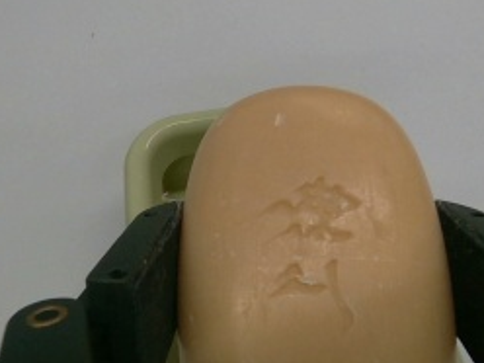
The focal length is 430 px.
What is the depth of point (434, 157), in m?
0.179
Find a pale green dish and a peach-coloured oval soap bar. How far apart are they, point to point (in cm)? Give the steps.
Pale green dish: pixel (164, 147), depth: about 14.6 cm
Peach-coloured oval soap bar: pixel (317, 305), depth: about 7.2 cm
Offset across the image: about 5.7 cm
Depth offset = 14.6 - 7.2 = 7.4 cm
Straight-line distance = sqrt(offset across the image^2 + depth offset^2) = sqrt(5.7^2 + 7.4^2) = 9.3 cm
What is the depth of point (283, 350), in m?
0.070
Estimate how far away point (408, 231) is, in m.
0.079
